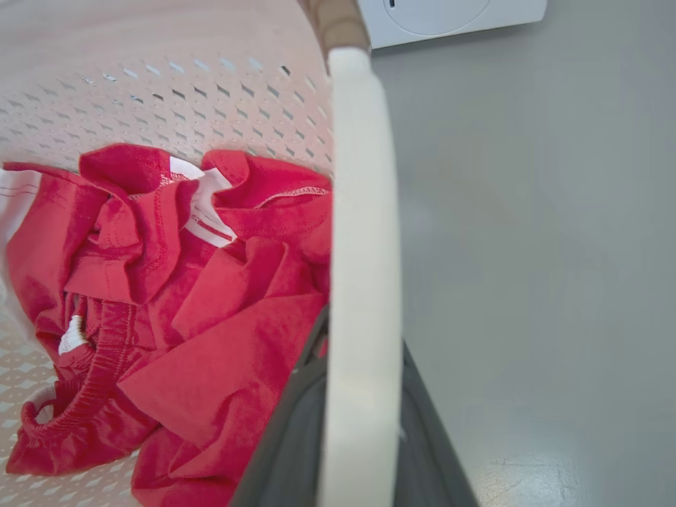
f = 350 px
Prompt: How far from the camera would you say the spot at (x=291, y=167) is?
A. 8.1 cm B. 16.9 cm
Response: B. 16.9 cm

Prompt: Distance from camera to the spot at (x=20, y=475): does it exceed 30 cm?
A. No B. Yes
Response: A. No

Prompt: i need the depth for the spot at (x=396, y=56)
A. 19.1 cm B. 6.2 cm C. 3.5 cm D. 10.8 cm
Response: A. 19.1 cm

Prompt: Depth reading at the spot at (x=564, y=345)?
A. 26.6 cm B. 14.4 cm
Response: B. 14.4 cm

Prompt: Give an estimate of the distance between the spot at (x=650, y=274) and the spot at (x=270, y=150).
A. 17.5 cm B. 25.1 cm
Response: A. 17.5 cm

Prompt: Does the spot at (x=396, y=35) lie beyond 50 cm of the camera?
A. No B. Yes
Response: A. No

Prompt: So how far away from us is the spot at (x=650, y=274) in this picture?
A. 4.6 cm B. 13.5 cm C. 2.7 cm D. 7.9 cm
Response: B. 13.5 cm

